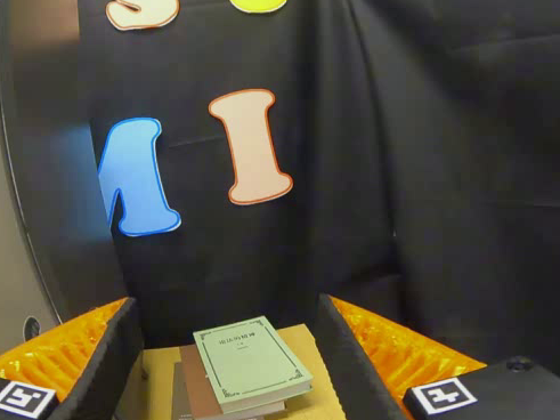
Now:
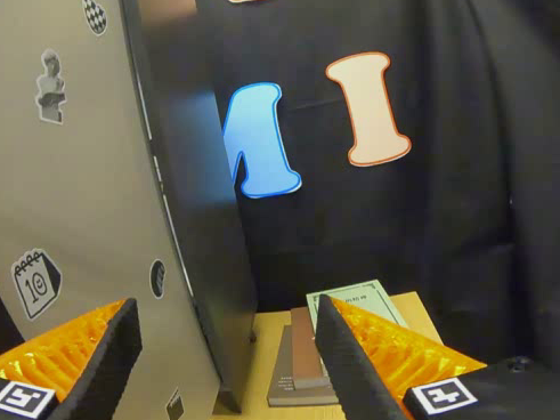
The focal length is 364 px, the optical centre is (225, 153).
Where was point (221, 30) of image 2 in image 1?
[103, 59]
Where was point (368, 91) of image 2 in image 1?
[251, 129]
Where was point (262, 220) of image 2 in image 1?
[142, 259]
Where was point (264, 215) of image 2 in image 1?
[143, 254]
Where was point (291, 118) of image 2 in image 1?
[170, 155]
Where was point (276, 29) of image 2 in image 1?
[161, 60]
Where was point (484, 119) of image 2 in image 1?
[369, 155]
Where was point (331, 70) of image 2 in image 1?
[213, 106]
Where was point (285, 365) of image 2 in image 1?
[183, 403]
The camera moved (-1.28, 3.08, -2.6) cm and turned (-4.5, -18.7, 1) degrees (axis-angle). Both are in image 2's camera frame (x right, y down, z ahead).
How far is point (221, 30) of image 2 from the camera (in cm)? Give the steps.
In image 1: (103, 59)
Lens distortion: too large to triangulate
Depth ≈ 88.4 cm
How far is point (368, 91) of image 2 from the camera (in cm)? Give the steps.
In image 1: (251, 129)
Lens distortion: too large to triangulate
Depth ≈ 84.3 cm
